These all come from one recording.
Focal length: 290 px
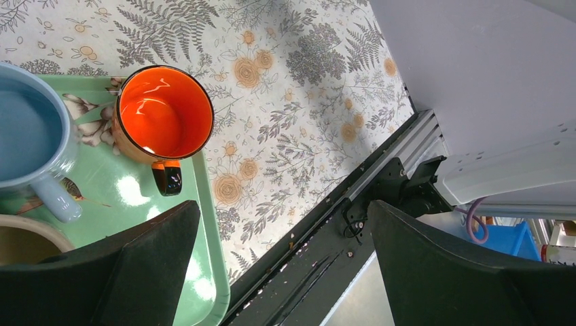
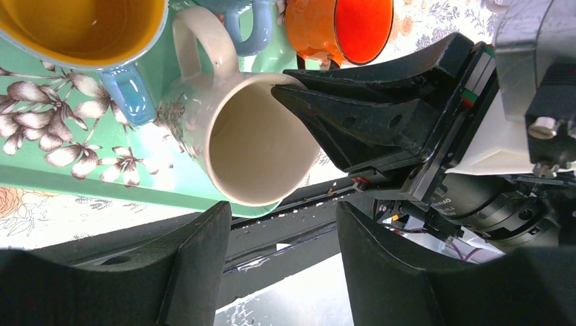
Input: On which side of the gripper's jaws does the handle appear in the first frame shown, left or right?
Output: Left.
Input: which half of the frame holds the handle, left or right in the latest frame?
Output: Left.
